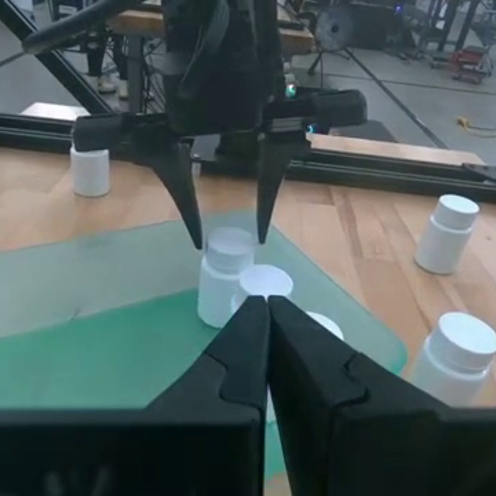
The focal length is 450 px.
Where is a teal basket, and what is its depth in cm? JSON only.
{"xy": [50, 325], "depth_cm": 33.4}
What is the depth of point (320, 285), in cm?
30.9
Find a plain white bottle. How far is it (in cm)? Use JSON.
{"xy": [230, 247], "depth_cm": 32.0}
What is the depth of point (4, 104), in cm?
275.4
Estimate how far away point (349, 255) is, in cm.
46.0
